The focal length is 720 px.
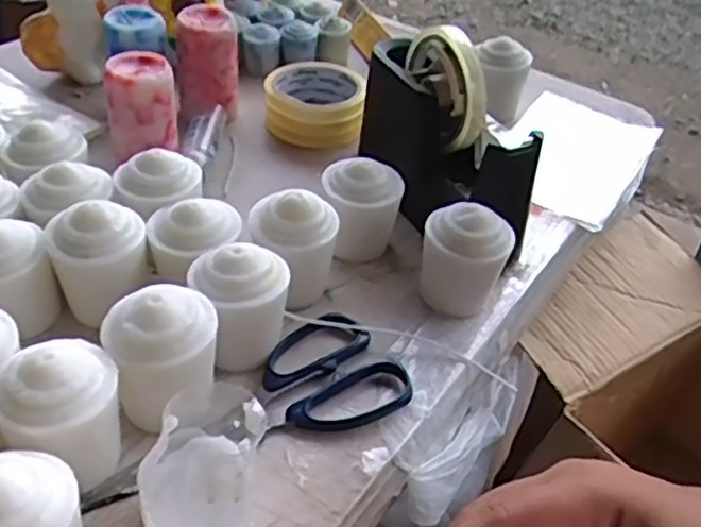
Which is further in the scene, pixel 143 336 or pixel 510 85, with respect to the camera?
pixel 510 85

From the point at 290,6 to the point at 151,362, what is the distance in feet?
1.683

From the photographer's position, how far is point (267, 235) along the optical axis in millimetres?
449

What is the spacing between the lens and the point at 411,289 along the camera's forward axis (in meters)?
0.505

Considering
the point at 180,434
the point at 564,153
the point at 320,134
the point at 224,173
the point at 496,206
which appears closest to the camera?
the point at 180,434

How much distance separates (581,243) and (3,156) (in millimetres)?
432

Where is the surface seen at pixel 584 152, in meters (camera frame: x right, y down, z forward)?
(0.238, -0.113, 0.731)

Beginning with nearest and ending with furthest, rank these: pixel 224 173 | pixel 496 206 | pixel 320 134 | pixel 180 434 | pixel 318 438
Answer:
pixel 180 434 → pixel 318 438 → pixel 496 206 → pixel 224 173 → pixel 320 134

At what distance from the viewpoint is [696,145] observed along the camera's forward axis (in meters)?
2.258

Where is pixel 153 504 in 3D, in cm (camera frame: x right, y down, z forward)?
(-8.9, 10.9, 32.5)

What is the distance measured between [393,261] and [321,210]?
9.3cm

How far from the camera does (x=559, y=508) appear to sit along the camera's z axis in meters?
0.239

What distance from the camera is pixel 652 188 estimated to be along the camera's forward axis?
2.085 meters

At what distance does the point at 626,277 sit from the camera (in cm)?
69.2

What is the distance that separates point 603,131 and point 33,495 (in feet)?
1.984

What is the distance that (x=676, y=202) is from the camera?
6.832 ft

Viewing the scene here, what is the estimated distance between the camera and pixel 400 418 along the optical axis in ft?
1.367

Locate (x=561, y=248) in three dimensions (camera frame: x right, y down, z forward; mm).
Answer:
(160, -12, 546)

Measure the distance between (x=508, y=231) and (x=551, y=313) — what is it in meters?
0.202

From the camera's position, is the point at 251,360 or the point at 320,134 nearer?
the point at 251,360

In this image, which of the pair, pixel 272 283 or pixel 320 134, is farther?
pixel 320 134

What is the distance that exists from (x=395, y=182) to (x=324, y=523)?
0.791 ft

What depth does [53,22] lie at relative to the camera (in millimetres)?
666
